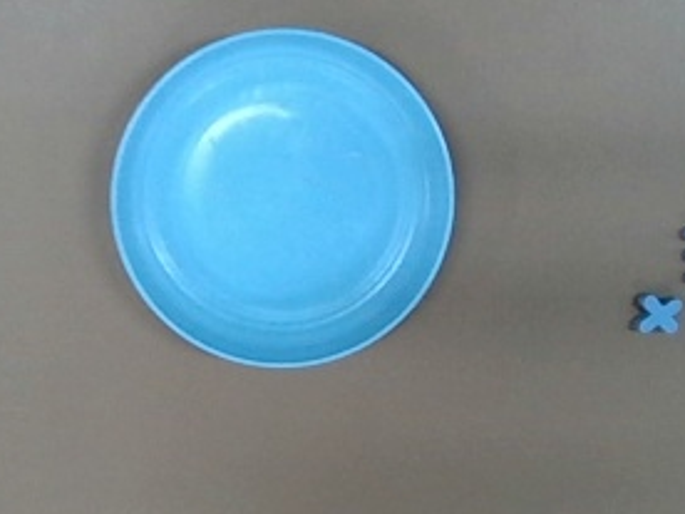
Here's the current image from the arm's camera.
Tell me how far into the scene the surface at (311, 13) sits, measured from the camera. I'd estimate 0.564m.
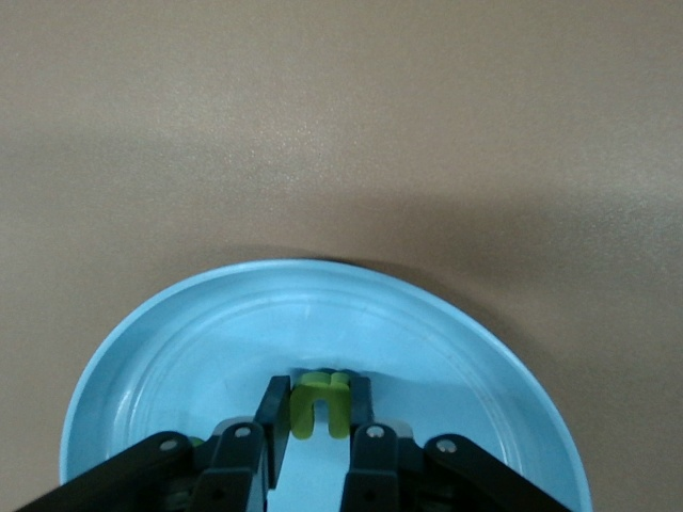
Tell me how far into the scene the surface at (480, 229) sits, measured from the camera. I'd estimate 0.152m.
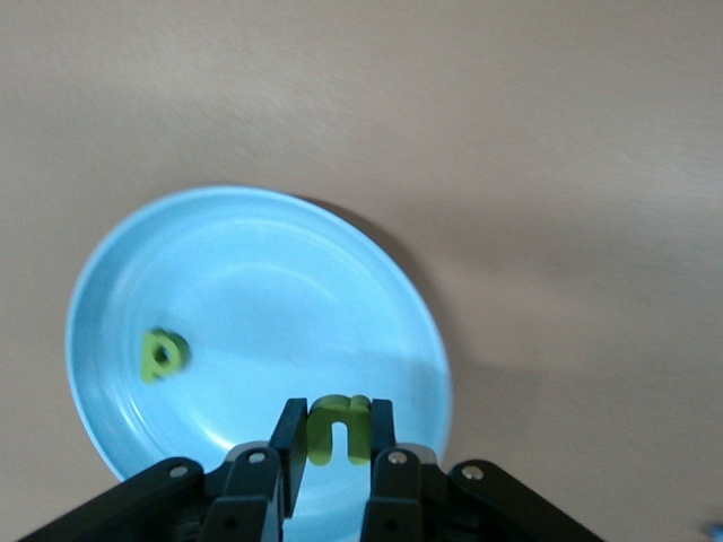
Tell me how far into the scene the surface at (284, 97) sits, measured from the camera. I'd estimate 0.208m.
